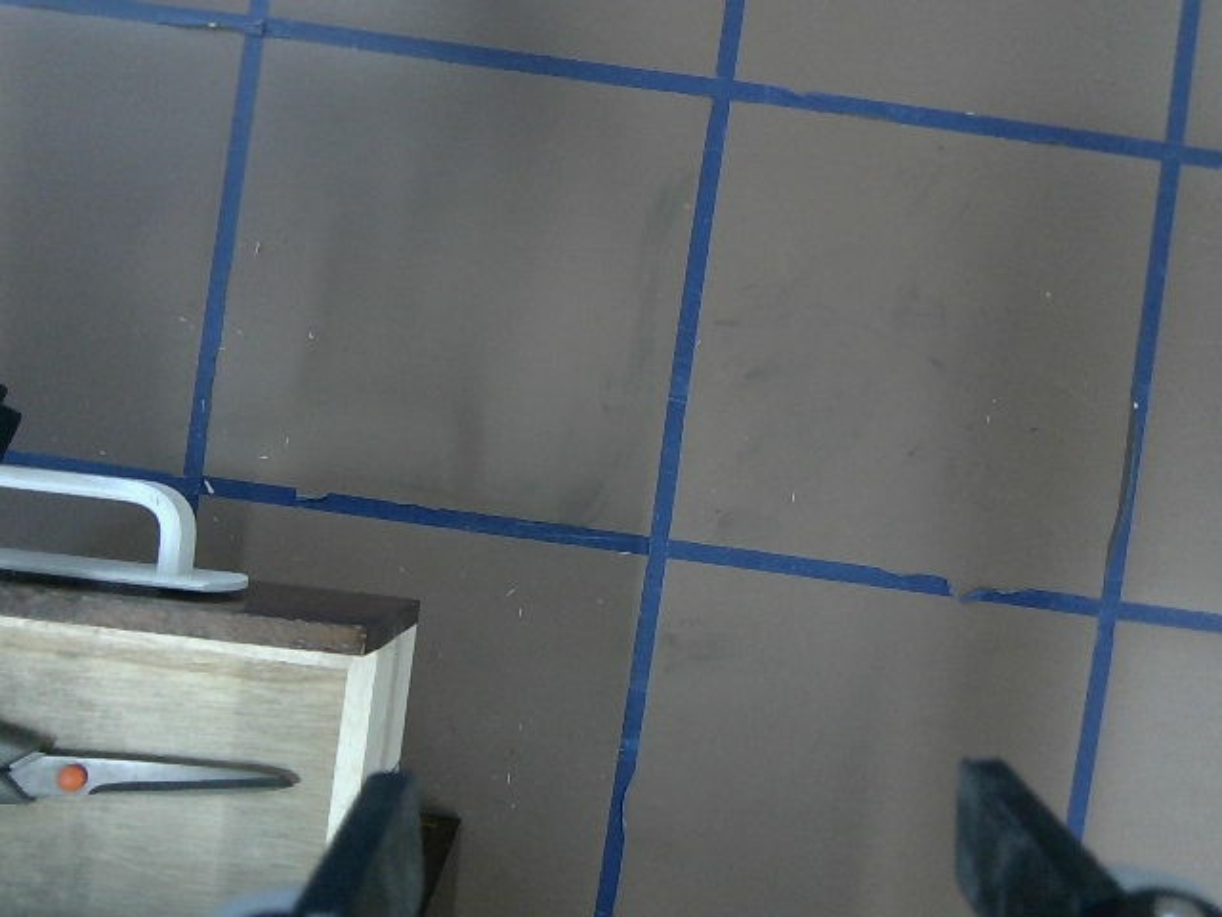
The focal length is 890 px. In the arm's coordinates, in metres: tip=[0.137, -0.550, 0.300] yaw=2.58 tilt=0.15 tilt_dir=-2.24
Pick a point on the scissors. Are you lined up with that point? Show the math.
Scissors: at (31, 772)
Spot straight below the gripper: (636, 599)
Gap right in the picture ~ -0.227 m
Gap up in the picture ~ -0.045 m
Picture right, in the arm's axes = (cos(yaw), sin(yaw)) = (cos(2.58), sin(2.58)) = (-0.846, 0.533)
Picture up, in the arm's axes = (-sin(yaw), cos(yaw)) = (-0.533, -0.846)
Move = gap right * picture right + gap up * picture up = -0.227 * (-0.846, 0.533) + (-0.045) * (-0.533, -0.846) = (0.216, -0.083) m
Target = tip + move = (0.137, -0.550) + (0.216, -0.083) = (0.353, -0.633) m
Distance to move = sqrt(0.216**2 + (-0.083)**2) = 0.231 m
Lined up (within 0.02 m)? 0.231 >= 0.02, so no
